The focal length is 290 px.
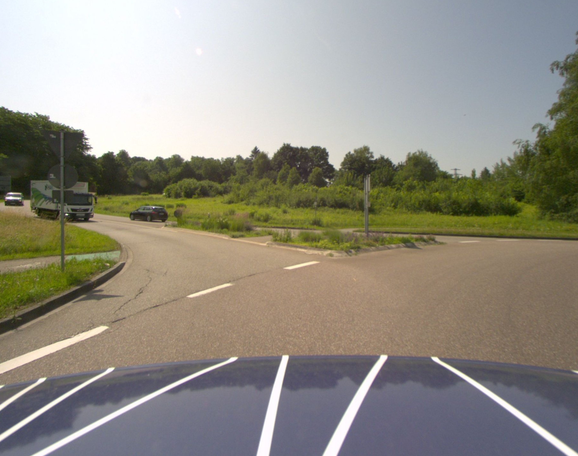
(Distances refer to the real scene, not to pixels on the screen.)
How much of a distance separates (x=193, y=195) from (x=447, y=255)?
55975 mm

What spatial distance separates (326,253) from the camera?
10.2 m

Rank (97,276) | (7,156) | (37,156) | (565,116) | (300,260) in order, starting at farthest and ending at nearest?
(37,156), (7,156), (565,116), (300,260), (97,276)

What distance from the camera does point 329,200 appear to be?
35.6 m

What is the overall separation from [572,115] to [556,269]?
2988 cm

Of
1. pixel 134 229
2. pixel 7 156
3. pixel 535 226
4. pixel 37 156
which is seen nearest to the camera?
pixel 134 229

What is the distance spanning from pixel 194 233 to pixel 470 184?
42106 mm

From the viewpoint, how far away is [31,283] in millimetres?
6178

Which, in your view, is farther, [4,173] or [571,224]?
[4,173]

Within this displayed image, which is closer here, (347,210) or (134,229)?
(134,229)

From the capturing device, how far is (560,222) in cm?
2612

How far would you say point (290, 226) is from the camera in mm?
24221

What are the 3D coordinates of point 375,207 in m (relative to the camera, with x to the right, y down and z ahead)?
(10.25, -2.46, 34.69)

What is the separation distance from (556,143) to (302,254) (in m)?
30.4

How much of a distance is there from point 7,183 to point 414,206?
7028 centimetres

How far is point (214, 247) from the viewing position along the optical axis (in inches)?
502

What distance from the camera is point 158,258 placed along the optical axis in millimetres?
10227

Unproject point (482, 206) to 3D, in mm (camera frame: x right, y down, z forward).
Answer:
(20952, -2392, 31688)

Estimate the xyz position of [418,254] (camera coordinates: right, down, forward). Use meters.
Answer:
(4.73, 0.95, 10.83)

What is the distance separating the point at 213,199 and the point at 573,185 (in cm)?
4804

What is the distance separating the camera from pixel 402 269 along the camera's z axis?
807 centimetres

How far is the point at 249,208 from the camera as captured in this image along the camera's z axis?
36.2m

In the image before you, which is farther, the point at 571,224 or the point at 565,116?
the point at 565,116
